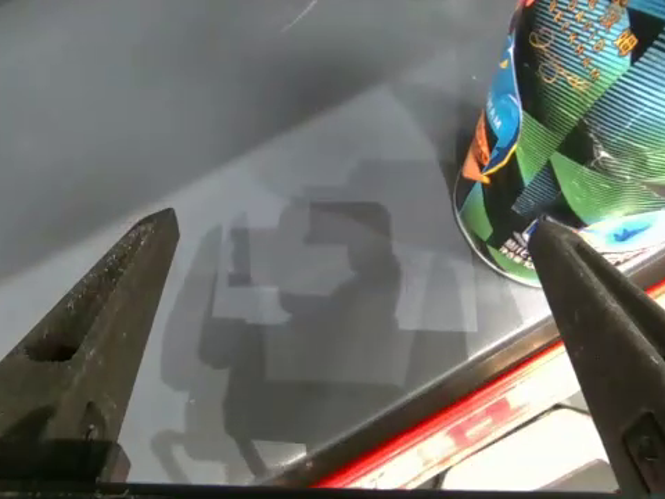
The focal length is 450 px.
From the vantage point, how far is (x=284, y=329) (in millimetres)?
177

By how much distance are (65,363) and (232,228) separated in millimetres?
122

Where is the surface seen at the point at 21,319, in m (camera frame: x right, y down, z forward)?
(-0.133, 0.030, 0.185)

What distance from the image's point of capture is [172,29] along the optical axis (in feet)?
0.765

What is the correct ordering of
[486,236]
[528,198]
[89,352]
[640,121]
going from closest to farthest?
[89,352] → [640,121] → [528,198] → [486,236]

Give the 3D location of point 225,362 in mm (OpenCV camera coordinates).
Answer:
(-42, 44, 174)

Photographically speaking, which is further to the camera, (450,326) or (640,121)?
(450,326)

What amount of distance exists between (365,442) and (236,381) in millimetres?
53

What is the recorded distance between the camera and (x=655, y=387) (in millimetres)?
77

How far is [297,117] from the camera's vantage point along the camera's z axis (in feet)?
0.688

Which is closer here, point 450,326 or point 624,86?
point 624,86

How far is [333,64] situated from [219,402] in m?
0.161

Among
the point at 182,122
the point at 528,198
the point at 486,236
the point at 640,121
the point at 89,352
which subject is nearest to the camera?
the point at 89,352

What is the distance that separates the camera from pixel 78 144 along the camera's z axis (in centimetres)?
21.3

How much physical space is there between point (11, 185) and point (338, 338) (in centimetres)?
17.2

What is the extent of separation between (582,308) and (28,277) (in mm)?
209

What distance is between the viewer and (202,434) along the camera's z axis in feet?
0.542

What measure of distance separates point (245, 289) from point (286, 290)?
17 mm

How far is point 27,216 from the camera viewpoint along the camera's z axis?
202 mm

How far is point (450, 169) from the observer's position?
19.5 centimetres

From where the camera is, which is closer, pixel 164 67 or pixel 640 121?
pixel 640 121

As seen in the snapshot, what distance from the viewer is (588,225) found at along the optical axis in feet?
0.432

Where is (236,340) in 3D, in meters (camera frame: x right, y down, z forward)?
(-0.038, 0.036, 0.176)
